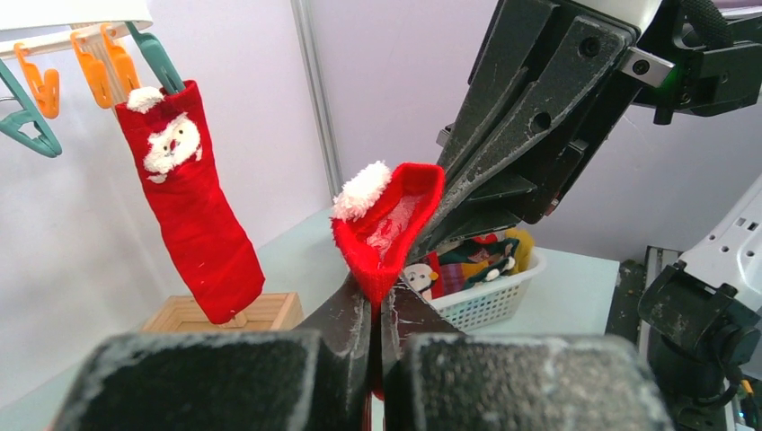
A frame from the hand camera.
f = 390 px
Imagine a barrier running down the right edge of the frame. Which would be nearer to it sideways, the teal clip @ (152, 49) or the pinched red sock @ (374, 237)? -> the pinched red sock
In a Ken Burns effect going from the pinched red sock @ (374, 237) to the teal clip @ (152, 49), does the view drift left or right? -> left
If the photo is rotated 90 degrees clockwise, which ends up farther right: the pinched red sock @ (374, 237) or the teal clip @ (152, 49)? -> the teal clip
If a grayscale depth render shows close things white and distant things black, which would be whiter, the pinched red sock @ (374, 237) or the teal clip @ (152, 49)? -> the pinched red sock
